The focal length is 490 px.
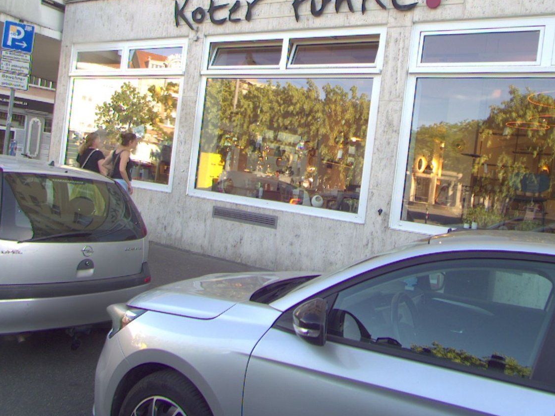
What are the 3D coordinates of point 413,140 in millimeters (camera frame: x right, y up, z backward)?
(1832, 878, -6472)

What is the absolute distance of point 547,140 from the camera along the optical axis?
14445 millimetres

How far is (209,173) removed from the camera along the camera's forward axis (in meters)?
8.67

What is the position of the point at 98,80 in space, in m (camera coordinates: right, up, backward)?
(-3.49, 2.42, -9.74)

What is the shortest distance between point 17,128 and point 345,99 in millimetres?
21053

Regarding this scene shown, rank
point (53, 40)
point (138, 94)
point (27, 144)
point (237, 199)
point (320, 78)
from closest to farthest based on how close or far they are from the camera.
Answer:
point (320, 78) < point (237, 199) < point (53, 40) < point (138, 94) < point (27, 144)

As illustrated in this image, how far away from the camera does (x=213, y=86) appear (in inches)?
333

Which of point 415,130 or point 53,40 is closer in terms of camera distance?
point 415,130

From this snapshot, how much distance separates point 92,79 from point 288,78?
4.60 m

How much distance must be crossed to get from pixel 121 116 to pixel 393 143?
7304 mm

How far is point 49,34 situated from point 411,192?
8090 millimetres

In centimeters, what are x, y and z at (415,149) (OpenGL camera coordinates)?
(180, 74, -630)

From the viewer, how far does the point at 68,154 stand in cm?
1036

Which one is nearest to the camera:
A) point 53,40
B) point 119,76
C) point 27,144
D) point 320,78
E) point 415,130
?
point 415,130

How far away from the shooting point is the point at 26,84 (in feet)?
25.4

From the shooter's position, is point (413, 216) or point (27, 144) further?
point (27, 144)

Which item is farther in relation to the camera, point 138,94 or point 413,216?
point 138,94

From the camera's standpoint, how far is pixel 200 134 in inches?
325

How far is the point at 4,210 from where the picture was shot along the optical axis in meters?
3.38

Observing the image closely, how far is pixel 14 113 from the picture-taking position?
2565 cm

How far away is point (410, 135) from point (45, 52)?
9388mm

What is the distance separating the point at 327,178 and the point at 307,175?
9.88 m

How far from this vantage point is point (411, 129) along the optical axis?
20.4 ft
